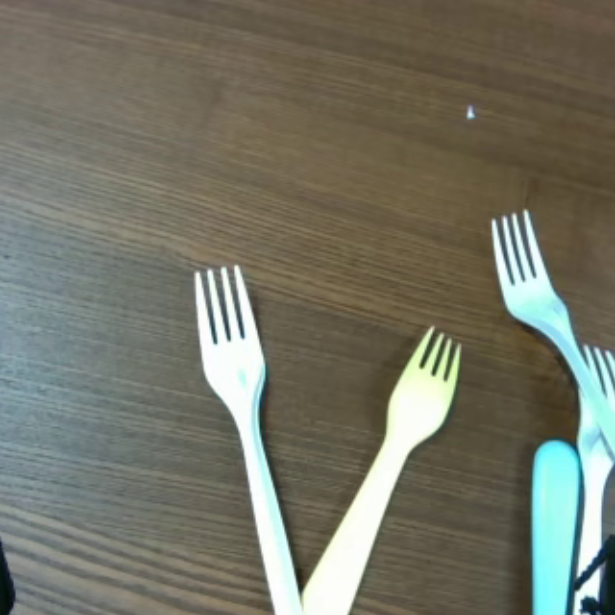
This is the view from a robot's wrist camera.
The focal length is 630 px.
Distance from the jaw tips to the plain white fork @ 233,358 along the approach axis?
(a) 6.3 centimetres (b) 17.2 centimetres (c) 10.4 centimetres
(b) 17.2 centimetres

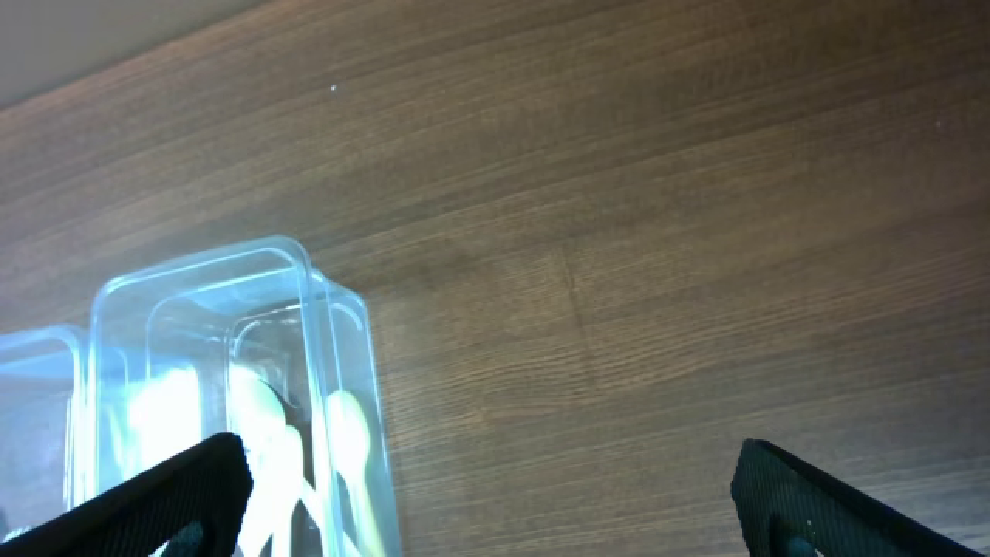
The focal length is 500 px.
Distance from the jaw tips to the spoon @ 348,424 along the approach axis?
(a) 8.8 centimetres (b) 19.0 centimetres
(b) 19.0 centimetres

